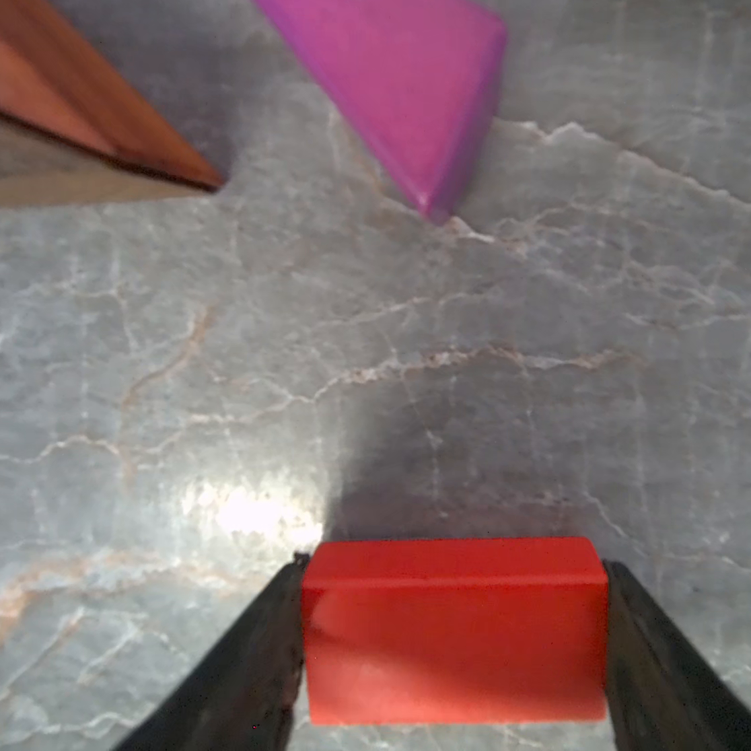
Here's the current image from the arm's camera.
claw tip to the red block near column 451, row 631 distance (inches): 0.4
